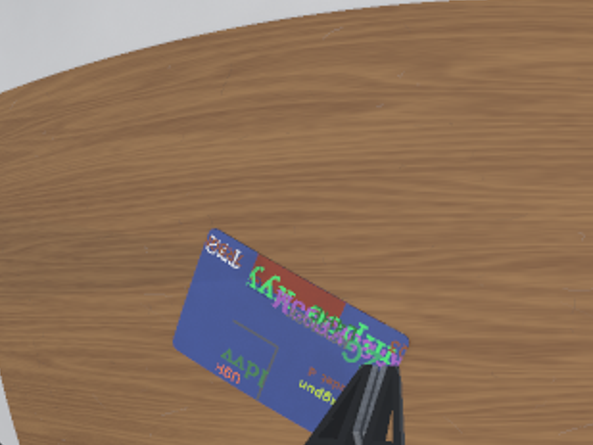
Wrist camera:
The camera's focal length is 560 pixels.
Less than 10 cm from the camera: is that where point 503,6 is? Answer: no
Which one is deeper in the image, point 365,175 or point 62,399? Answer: In terms of distance to the camera, between point 62,399 and point 365,175 the larger belongs to point 62,399.
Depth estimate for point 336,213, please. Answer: The z-distance from the camera to point 336,213 is 19.3 cm.
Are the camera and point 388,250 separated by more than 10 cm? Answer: yes
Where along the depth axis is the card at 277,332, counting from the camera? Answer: The estimated depth of the card at 277,332 from the camera is 20.6 cm.
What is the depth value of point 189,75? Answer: In camera coordinates, point 189,75 has a depth of 21.2 cm.
